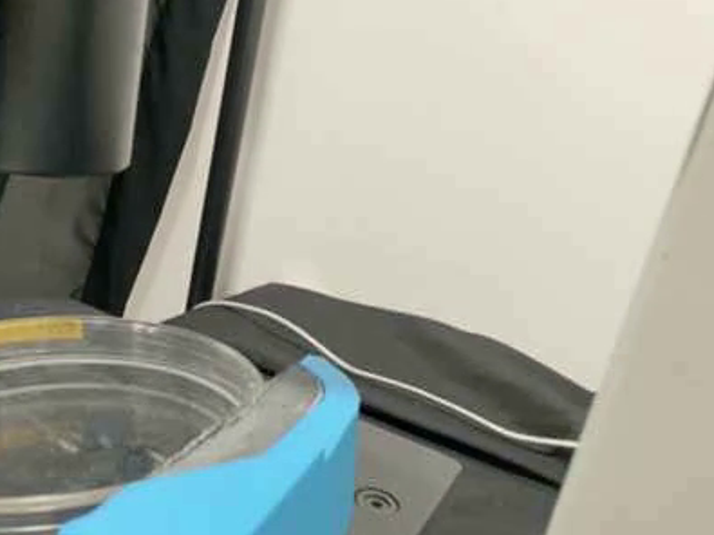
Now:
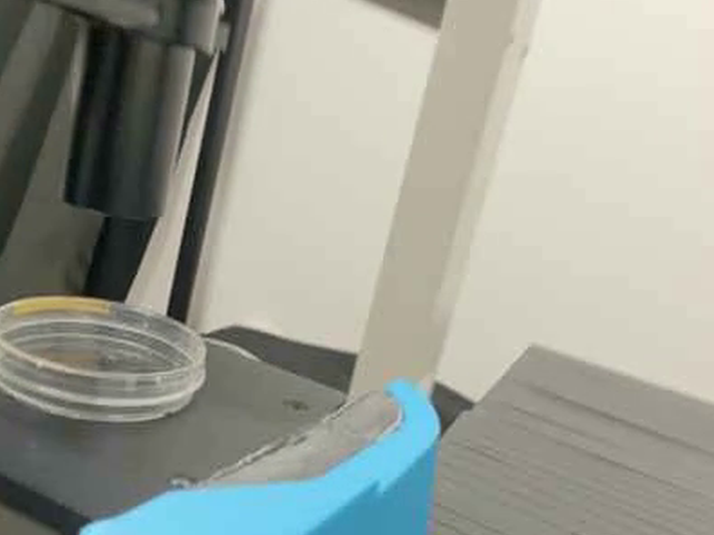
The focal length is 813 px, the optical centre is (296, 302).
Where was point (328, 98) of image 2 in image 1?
[380, 4]
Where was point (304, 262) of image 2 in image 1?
[351, 203]
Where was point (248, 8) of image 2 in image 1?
out of view
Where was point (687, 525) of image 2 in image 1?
out of view
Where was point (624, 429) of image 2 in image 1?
out of view
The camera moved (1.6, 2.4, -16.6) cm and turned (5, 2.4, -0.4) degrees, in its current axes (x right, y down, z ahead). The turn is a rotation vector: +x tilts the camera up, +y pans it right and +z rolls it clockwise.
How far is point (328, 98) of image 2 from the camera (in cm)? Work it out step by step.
In image 1: (380, 4)
Lens distortion: small
Corrected for the turn = (380, 4) rotated by (-5, -2.4, 0.4) degrees = (346, 84)
Parallax in x = 346 - 328 = 18 px
Pixels from centre = 346 - 296 = 50 px
Depth = (focal length · move right - pixels from centre · move ahead) / parallax = (813 · 1.6 - 50 · (-16.6)) / 18 = (1300.8 - (-830)) / 18 = 2130.8 / 18 = 118.4 cm
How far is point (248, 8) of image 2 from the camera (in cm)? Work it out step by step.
In image 1: out of view, so can't triangulate
Depth ≈ 121.1 cm
